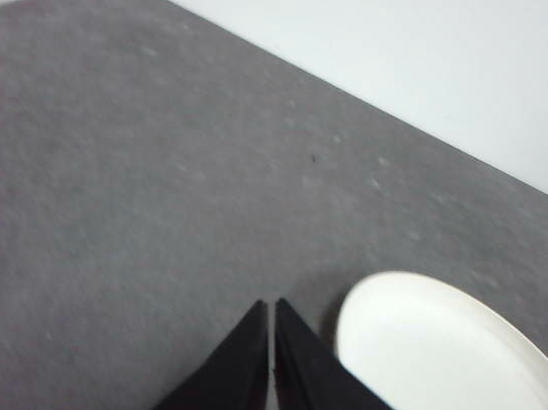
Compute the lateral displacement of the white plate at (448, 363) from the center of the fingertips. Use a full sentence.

Compared with the fingertips, the white plate at (448, 363) sits off to the side by 12.3 centimeters right.

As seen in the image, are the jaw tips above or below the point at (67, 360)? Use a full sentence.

In the image, the jaw tips are above the point at (67, 360).

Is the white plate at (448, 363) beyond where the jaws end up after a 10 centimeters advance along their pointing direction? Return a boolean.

True

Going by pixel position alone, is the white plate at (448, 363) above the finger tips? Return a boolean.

False.

